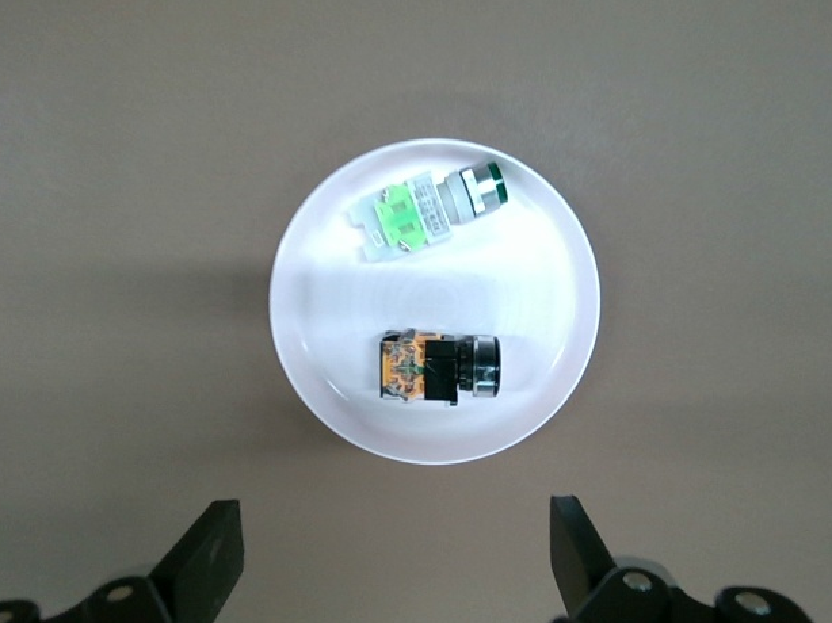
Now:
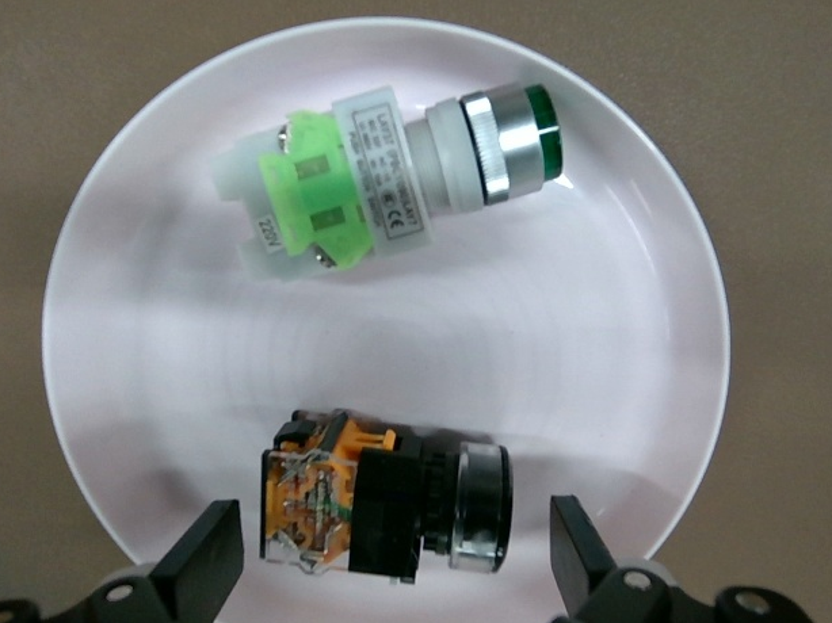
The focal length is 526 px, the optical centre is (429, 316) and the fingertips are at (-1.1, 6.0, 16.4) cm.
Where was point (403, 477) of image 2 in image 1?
[447, 350]
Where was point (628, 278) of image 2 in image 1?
[549, 249]
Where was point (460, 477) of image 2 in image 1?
[474, 350]
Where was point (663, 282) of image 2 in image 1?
[565, 250]
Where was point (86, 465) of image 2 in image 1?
[289, 363]
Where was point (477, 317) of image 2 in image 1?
[477, 274]
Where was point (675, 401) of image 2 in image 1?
[578, 310]
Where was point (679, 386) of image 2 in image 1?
[579, 302]
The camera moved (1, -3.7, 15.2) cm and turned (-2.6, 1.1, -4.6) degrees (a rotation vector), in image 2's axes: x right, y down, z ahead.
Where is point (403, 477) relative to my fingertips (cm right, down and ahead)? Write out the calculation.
Same point in image 1: (447, 350)
Lens distortion: small
Corrected for the turn = (447, 350) rotated by (2.6, -1.1, 4.6) degrees = (435, 327)
Parallax in y = 327 - 477 = -150 px
Pixels from centre = 327 - 316 = 11 px
Depth = (focal length * move down - pixels from centre * move ahead) / parallax = (526 * (-3.7) - 11 * 15.2) / (-150) = (-1946.2 - 167.2) / (-150) = -2113.4 / (-150) = 14.1 cm
Right of the camera = (x - centre x) * depth / focal length = (403 - 429) * 14.1 / 526 = -0.7 cm
Down from the camera = (y - centre y) * depth / focal length = (477 - 316) * 14.1 / 526 = 4.3 cm
Offset = (right, down, depth) - fingertips = (-0.7, 4.3, 14.1) - (-1.1, 6.0, 16.4) = (0.4, -1.7, -2.3) cm
If I closed now, would that point be between the fingertips? no
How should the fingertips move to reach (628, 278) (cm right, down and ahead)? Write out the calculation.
Same point in image 1: (549, 249)
Lens distortion: small
Corrected for the turn = (549, 249) rotated by (2.6, -1.1, 4.6) degrees = (545, 234)
Parallax in x = 545 - 628 = -83 px
Pixels from centre = 545 - 429 = 116 px
Depth = (focal length * move right - pixels from centre * move ahead) / parallax = (526 * 1 - 116 * 15.2) / (-83) = (526 - 1763.2) / (-83) = -1237.2 / (-83) = 14.9 cm
Right of the camera = (x - centre x) * depth / focal length = (628 - 429) * 14.9 / 526 = 5.6 cm
Down from the camera = (y - centre y) * depth / focal length = (278 - 316) * 14.9 / 526 = -1.1 cm
Offset = (right, down, depth) - fingertips = (5.6, -1.1, 14.9) - (-1.1, 6.0, 16.4) = (6.7, -7.1, -1.5) cm
If I closed now, would that point be between the fingertips? no
